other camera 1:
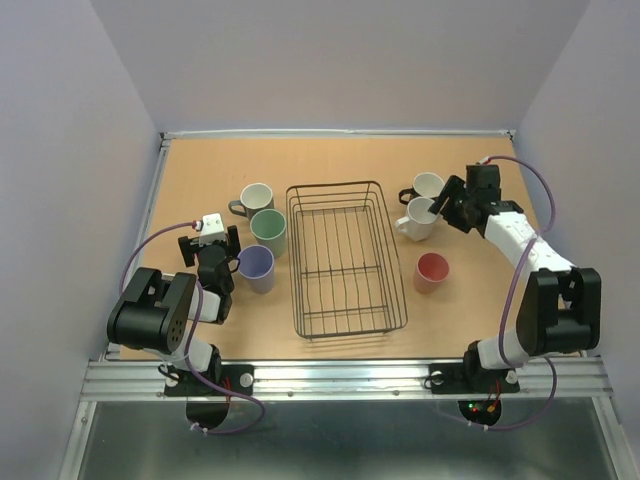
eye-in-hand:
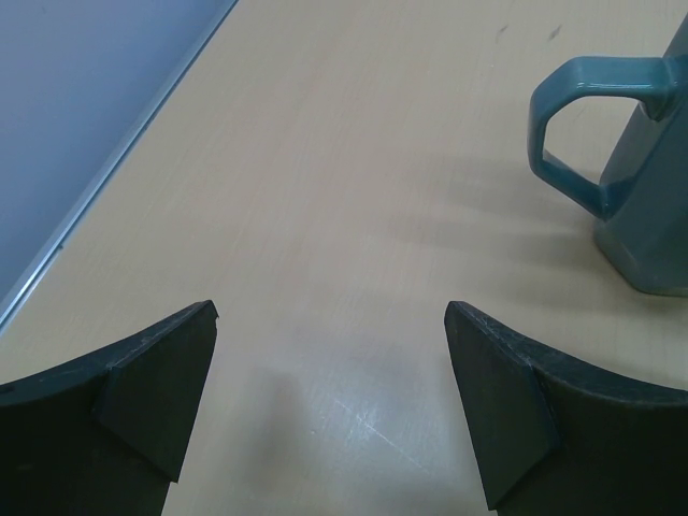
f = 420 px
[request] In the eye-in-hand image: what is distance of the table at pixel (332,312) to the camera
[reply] Estimated at 20.9 cm.
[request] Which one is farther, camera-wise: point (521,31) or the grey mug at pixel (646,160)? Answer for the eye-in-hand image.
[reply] Probably point (521,31).
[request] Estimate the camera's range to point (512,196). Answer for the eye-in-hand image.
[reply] It's roughly 22.4 cm from the lens.
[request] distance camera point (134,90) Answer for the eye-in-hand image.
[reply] Around 34.0 cm.
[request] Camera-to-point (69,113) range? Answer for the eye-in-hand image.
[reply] 29.5 cm, roughly.
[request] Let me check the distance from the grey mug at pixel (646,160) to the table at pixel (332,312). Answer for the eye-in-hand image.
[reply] Somewhere around 14.0 cm.
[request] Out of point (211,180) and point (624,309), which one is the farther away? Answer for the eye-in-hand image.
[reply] The more distant is point (211,180).
